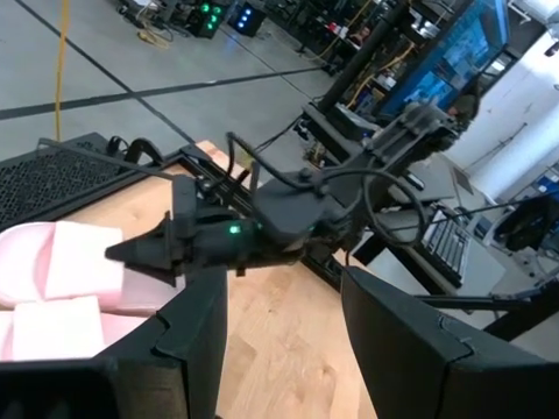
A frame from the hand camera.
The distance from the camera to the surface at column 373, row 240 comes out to 1.18 m.
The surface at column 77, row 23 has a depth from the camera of 3.11 m.
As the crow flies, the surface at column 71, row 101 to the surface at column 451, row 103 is 2.14 m.
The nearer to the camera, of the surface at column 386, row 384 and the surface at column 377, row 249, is the surface at column 386, row 384.
